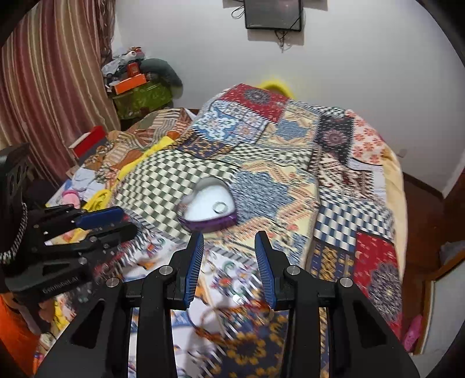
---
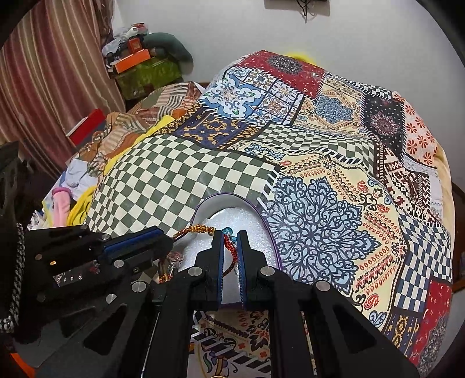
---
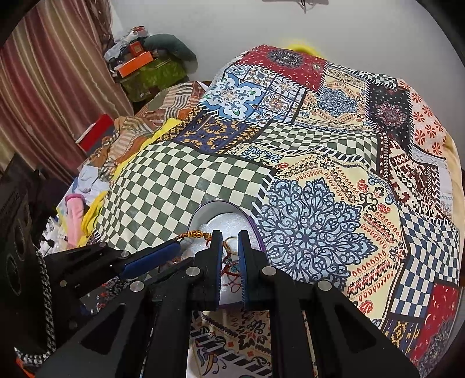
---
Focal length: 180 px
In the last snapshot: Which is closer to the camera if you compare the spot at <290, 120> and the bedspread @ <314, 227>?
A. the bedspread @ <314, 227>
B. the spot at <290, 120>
A.
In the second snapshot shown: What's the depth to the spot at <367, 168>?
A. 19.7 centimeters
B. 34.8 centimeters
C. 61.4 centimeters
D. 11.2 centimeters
A.
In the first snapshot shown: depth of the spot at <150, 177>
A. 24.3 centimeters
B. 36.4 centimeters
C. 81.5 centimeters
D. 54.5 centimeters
B.
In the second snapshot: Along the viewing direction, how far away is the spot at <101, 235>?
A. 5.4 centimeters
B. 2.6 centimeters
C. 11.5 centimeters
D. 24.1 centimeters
C.
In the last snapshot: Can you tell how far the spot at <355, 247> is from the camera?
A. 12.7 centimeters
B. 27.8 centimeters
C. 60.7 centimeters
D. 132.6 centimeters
A.
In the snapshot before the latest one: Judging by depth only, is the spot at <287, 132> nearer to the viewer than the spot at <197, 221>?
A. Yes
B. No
B.
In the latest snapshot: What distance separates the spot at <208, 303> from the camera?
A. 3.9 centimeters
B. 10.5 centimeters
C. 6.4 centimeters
C.
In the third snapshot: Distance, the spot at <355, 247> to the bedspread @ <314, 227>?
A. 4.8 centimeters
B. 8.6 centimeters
A.
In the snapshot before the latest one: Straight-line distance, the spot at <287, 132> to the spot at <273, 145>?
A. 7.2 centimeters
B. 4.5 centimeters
A.
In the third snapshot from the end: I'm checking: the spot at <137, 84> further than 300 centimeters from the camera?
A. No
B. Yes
A.
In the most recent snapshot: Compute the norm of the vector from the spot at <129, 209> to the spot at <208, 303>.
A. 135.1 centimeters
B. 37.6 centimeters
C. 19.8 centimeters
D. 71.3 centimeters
C.
